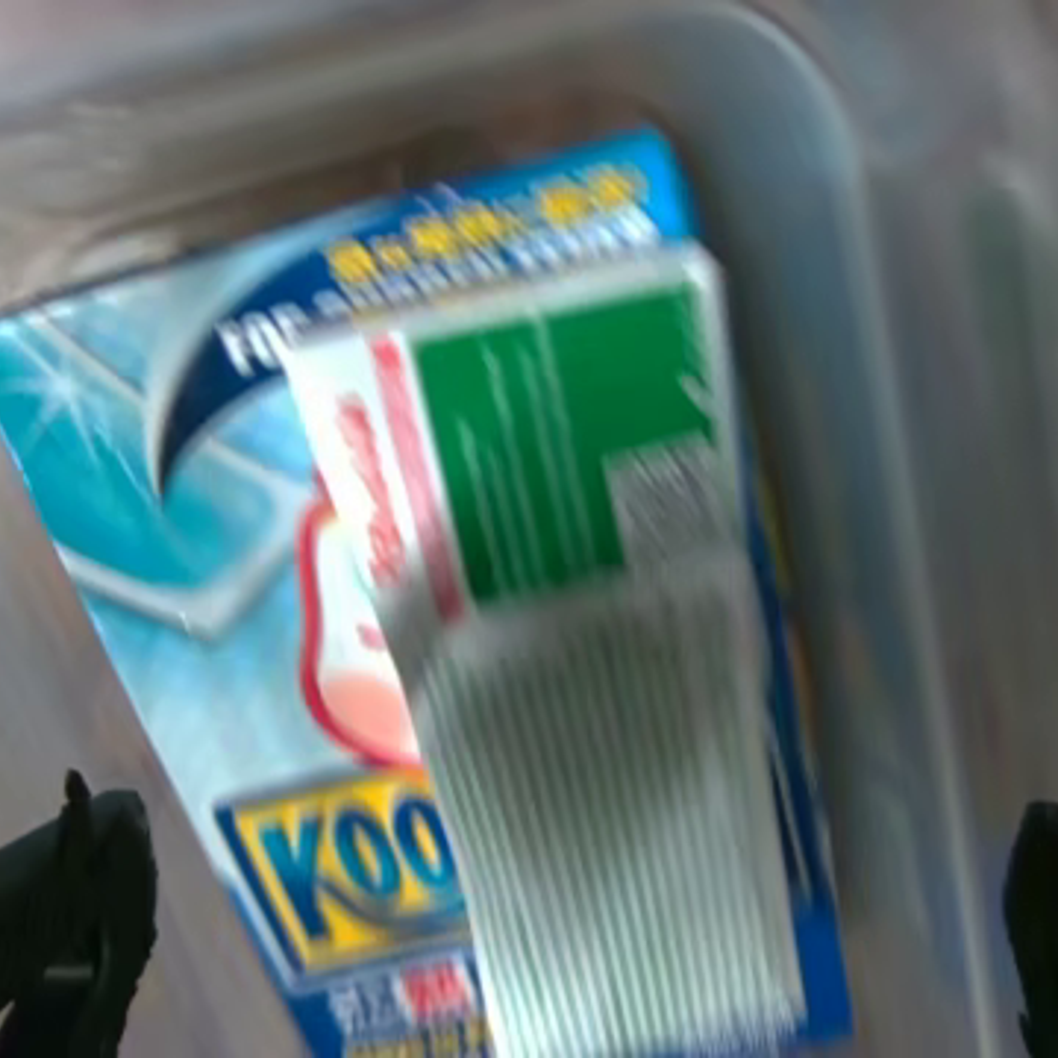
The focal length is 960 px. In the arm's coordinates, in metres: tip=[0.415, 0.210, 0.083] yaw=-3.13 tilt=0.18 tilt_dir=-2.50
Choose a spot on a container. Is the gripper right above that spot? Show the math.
Container: pixel (80, 136)
Going straight down, the gripper lands at: (509, 552)
Gap right in the image ~ -0.068 m
Gap up in the image ~ 0.074 m
Image right, in the arm's axes = (cos(yaw), sin(yaw)) = (cos(-3.13), sin(-3.13)) = (-1.000, -0.012)
Image up, in the arm's axes = (-sin(yaw), cos(yaw)) = (0.012, -1.000)
Move = gap right * image right + gap up * image up = -0.068 * (-1.000, -0.012) + 0.074 * (0.012, -1.000) = (0.069, -0.073) m
New position = tip + move = (0.415, 0.210) + (0.069, -0.073) = (0.484, 0.137) m
Length of the move = sqrt(0.069**2 + (-0.073)**2) = 0.100 m
Lined up (within 0.02 m)? 0.100 >= 0.02, so no
